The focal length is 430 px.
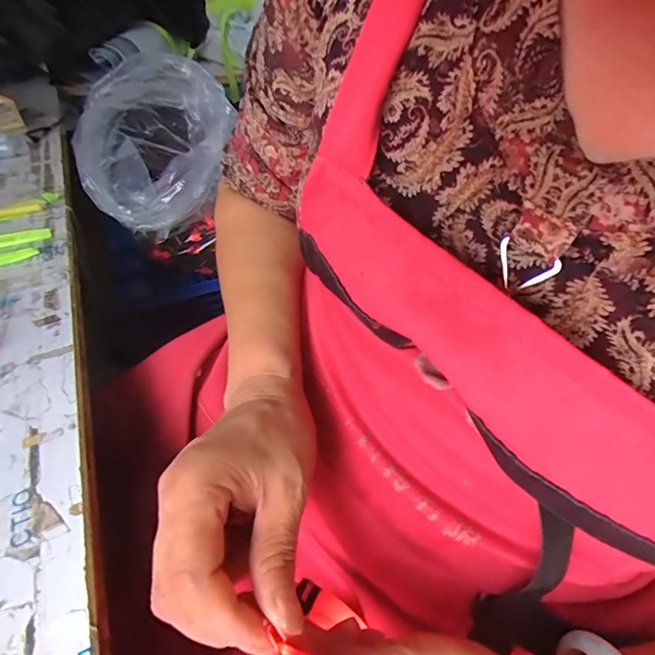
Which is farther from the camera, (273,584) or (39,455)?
(39,455)

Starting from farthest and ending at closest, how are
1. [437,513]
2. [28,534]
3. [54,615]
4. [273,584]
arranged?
1. [28,534]
2. [54,615]
3. [437,513]
4. [273,584]

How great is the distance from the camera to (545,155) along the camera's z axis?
162 millimetres

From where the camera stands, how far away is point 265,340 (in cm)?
27.0

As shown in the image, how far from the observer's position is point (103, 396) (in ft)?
1.464

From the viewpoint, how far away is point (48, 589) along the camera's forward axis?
0.270 m

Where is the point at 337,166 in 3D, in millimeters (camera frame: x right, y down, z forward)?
(4, -75, 199)

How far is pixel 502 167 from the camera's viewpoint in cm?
17.3

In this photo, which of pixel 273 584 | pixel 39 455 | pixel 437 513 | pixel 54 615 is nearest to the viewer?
pixel 273 584

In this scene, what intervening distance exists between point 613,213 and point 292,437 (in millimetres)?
170

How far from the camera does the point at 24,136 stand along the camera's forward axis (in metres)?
0.761

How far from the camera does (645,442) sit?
144mm

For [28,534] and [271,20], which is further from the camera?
[28,534]

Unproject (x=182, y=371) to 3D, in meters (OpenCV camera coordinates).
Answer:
(-0.149, 0.045, 0.438)

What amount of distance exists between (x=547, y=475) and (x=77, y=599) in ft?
0.932

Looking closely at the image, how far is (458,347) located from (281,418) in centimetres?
10.4

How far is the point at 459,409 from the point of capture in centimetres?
22.1

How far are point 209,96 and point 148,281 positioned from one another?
12.11 inches

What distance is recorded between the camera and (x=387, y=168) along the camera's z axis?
0.637 feet

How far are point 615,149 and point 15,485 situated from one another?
41.4 centimetres

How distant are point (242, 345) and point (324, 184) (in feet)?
0.383

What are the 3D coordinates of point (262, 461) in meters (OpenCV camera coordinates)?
(-0.031, 0.065, 0.207)
